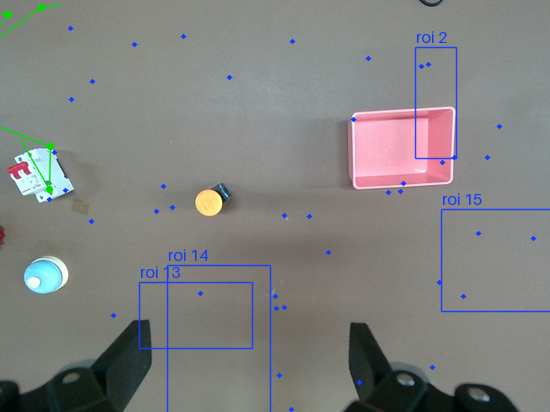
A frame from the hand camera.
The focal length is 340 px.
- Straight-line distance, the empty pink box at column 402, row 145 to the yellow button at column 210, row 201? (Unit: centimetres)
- 31.8 cm
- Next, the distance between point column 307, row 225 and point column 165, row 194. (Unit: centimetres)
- 24.5 cm
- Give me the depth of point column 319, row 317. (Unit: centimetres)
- 60.9 cm
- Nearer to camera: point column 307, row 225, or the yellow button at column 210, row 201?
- The yellow button at column 210, row 201
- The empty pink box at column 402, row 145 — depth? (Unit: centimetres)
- 54.5 cm
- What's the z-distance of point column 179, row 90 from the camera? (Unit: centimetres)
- 53.8 cm
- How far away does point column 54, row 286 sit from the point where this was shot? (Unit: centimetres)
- 58.3 cm
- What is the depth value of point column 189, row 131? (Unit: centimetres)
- 55.0 cm
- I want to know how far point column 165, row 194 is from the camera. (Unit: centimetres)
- 57.1 cm
